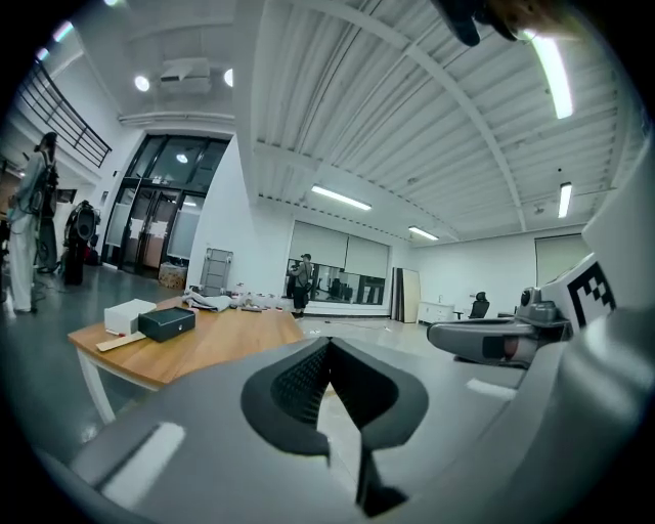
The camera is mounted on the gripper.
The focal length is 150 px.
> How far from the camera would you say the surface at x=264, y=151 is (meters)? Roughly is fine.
1.83 m
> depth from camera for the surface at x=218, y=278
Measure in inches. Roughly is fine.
117 in
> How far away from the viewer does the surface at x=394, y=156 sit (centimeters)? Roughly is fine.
177 cm
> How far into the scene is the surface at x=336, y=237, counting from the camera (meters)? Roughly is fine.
4.46 m
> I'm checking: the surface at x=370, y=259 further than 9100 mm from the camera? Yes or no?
No
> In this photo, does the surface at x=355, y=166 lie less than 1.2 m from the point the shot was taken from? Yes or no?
No
